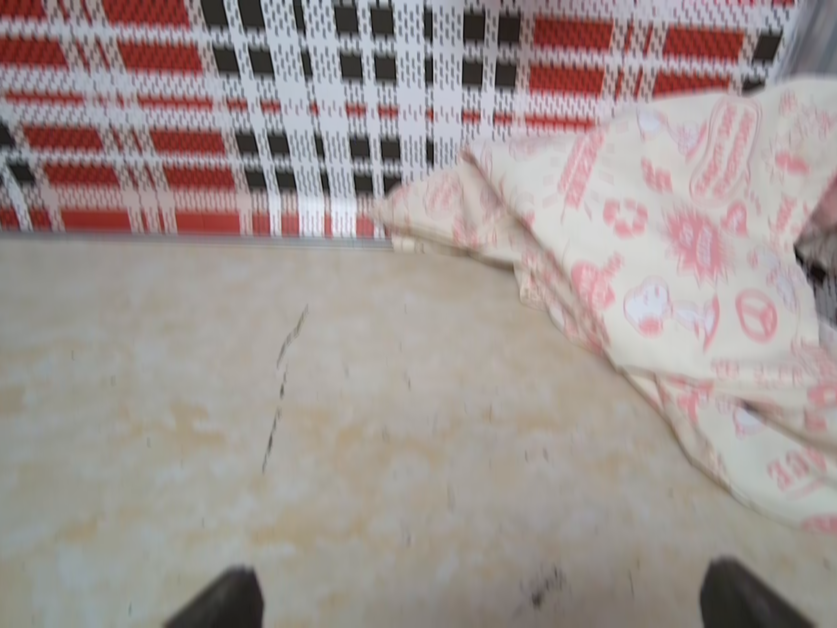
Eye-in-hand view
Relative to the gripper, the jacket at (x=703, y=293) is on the right.
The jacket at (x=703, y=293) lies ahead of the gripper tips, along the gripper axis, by 208 mm.
